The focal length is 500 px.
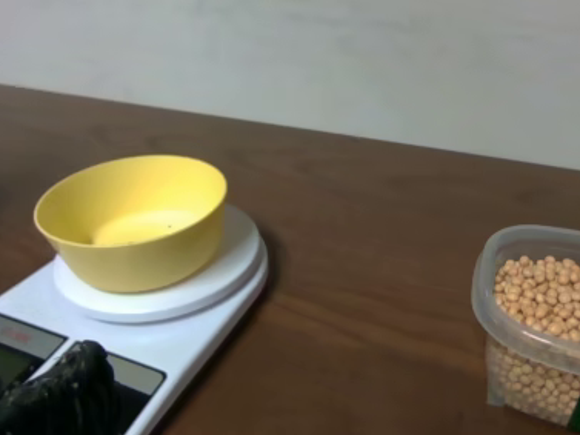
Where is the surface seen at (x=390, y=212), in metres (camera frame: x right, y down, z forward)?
(0.097, -0.004, 0.471)

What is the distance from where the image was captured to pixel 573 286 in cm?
27.4

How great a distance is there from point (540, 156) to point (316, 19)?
30.4 cm

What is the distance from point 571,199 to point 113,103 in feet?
2.095

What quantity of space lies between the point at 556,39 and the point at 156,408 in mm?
489

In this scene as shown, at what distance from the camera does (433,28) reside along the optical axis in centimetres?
52.6

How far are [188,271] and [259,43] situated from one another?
38.8 centimetres

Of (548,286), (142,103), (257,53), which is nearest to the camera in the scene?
(548,286)

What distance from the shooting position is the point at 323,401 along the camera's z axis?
29.4 centimetres

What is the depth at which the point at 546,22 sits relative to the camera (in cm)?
47.4

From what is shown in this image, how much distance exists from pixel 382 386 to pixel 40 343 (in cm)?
20.9

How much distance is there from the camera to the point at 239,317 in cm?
34.1

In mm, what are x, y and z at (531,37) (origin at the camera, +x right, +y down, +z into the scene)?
(250, -187, 487)

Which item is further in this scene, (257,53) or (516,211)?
(257,53)

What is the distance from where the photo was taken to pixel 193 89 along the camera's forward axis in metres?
0.701

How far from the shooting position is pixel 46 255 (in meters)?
0.443

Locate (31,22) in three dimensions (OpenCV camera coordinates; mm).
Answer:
(-365, -279, 760)

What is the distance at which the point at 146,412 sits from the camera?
0.275 m

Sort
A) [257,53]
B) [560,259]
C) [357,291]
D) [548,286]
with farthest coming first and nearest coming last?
[257,53] → [357,291] → [560,259] → [548,286]

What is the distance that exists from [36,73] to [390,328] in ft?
2.336

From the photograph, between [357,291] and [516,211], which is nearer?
[357,291]

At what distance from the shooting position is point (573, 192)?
19.04 inches
